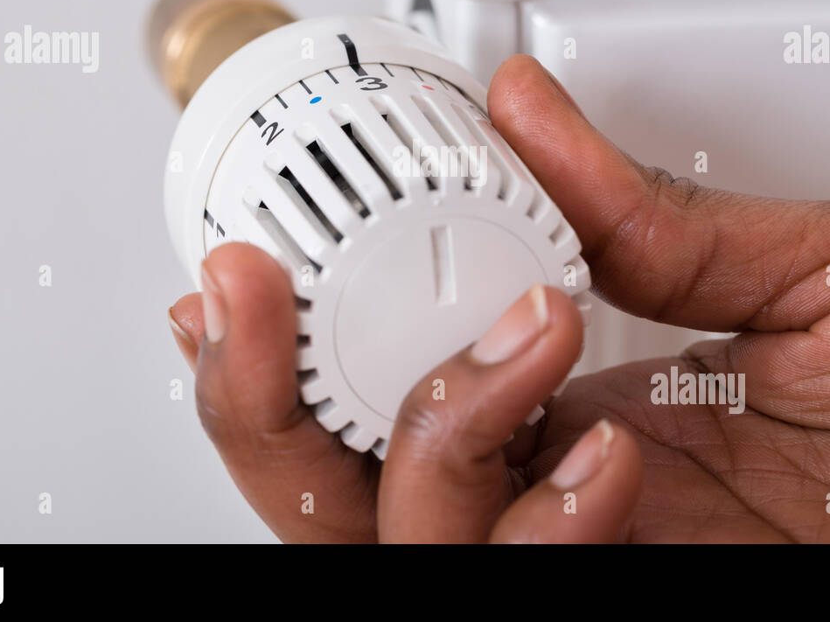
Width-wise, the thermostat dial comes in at 5 centimetres.
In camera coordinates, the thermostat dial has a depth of 26 centimetres.
